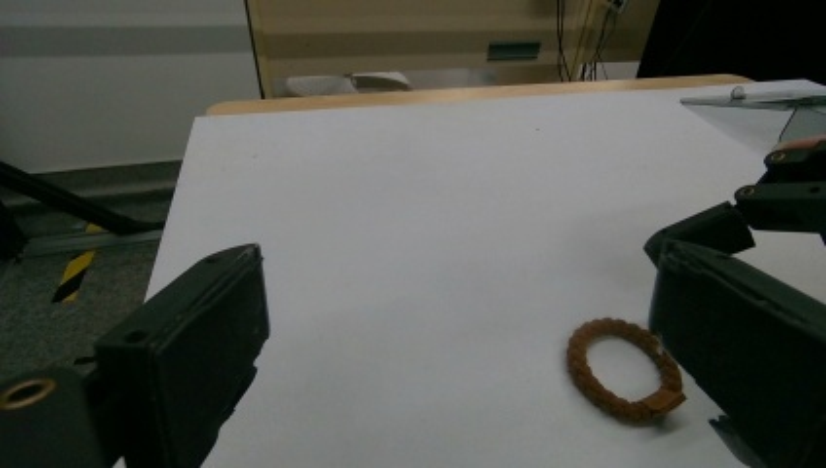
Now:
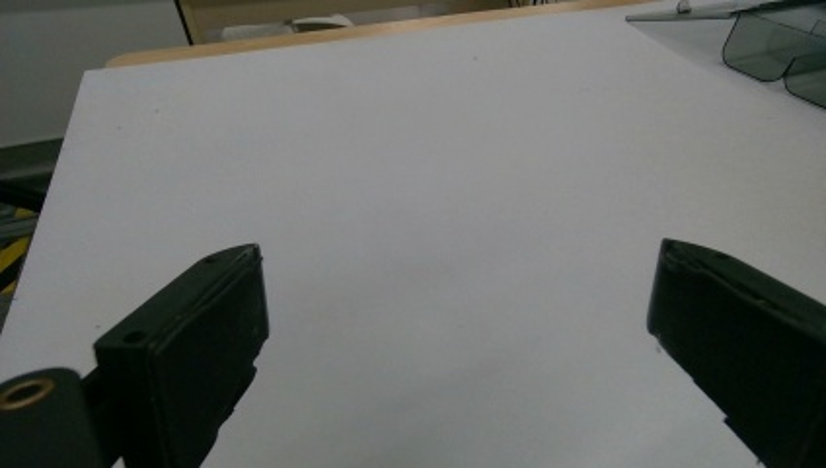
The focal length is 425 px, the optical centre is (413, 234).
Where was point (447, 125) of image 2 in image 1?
[512, 191]
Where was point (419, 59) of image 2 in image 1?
[485, 127]
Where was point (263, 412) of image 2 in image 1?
[352, 438]
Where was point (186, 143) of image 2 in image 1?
[280, 188]
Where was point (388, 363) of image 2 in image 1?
[462, 407]
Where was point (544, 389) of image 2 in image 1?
[606, 448]
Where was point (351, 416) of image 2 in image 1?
[429, 451]
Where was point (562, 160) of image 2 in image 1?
[620, 233]
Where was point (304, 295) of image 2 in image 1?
[386, 336]
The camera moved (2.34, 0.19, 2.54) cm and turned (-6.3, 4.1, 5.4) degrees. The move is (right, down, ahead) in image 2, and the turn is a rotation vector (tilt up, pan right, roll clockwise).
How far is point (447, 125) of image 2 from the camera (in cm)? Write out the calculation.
Same point in image 1: (512, 191)
Lens distortion: small
Without the rotation = (512, 191) rotated by (6.3, -4.1, -5.4) degrees = (475, 136)
Shift in x = 475 - 447 = 28 px
Pixels from centre = 475 - 413 = 62 px
Depth = (focal length × move right - pixels from centre × move ahead) / shift = (425 × 2.34 - 62 × 2.54) / 28 = (994.5 - 157.48) / 28 = 837.02 / 28 = 29.9 cm
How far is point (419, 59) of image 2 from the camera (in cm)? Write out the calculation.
Same point in image 1: (485, 127)
Lens distortion: small
Without the rotation = (485, 127) rotated by (6.3, -4.1, -5.4) degrees = (443, 72)
Shift in x = 443 - 419 = 24 px
Pixels from centre = 443 - 413 = 30 px
Depth = (focal length × move right - pixels from centre × move ahead) / shift = (425 × 2.34 - 30 × 2.54) / 24 = (994.5 - 76.2) / 24 = 918.3 / 24 = 38.3 cm
